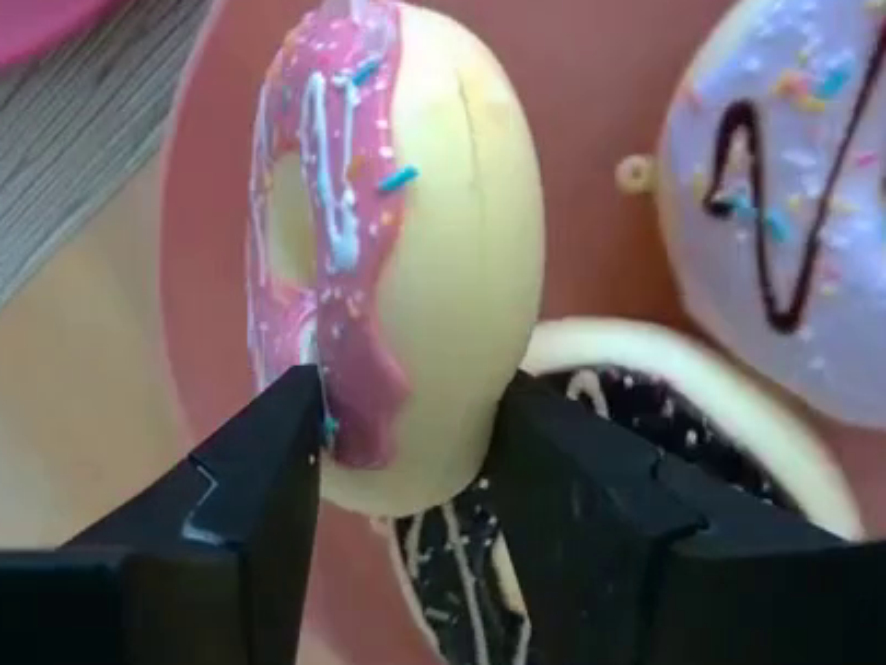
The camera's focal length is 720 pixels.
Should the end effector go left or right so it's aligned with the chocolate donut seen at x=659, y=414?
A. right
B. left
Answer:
A. right
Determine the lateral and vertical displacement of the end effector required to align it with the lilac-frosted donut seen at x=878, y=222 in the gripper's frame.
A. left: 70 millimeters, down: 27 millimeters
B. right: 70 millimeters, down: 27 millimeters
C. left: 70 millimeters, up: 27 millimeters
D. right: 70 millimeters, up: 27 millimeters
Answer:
D. right: 70 millimeters, up: 27 millimeters
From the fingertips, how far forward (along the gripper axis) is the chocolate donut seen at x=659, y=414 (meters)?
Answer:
0.006 meters
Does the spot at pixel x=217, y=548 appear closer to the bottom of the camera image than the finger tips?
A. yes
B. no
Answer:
A. yes
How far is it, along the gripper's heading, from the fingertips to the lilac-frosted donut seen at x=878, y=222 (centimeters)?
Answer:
0.9 centimeters
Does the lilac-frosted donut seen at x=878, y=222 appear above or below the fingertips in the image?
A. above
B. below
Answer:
A. above
